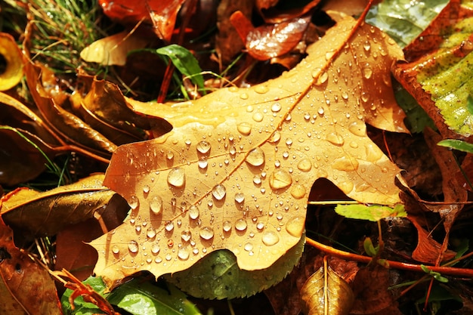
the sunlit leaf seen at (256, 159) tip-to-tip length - 5.4 in
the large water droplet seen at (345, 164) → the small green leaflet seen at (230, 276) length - 2.3 in
